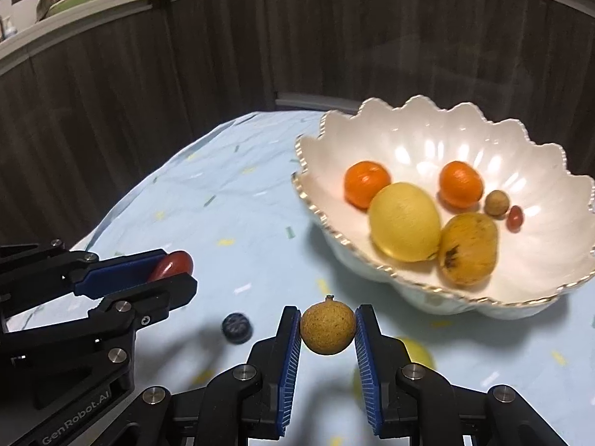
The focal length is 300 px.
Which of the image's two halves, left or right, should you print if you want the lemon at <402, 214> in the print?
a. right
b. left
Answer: a.
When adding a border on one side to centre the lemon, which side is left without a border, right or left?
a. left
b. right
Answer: a.
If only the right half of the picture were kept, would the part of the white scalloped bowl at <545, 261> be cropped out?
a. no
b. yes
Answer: a.
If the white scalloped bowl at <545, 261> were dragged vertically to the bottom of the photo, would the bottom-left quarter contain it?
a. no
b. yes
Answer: a.
